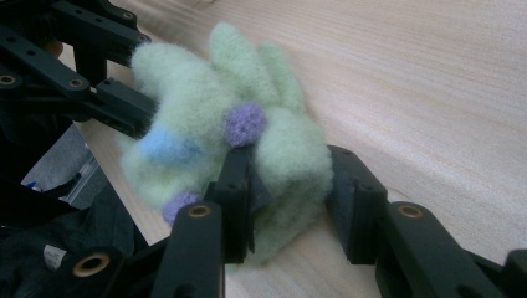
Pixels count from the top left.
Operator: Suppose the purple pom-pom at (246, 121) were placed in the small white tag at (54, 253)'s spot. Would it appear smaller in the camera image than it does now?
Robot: Yes
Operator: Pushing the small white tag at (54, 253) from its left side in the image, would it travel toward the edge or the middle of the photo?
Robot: The middle
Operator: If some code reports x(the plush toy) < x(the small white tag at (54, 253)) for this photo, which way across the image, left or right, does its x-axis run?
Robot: Left
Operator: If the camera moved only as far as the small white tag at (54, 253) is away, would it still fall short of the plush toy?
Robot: No
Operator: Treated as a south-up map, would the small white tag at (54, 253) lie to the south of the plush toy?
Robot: No
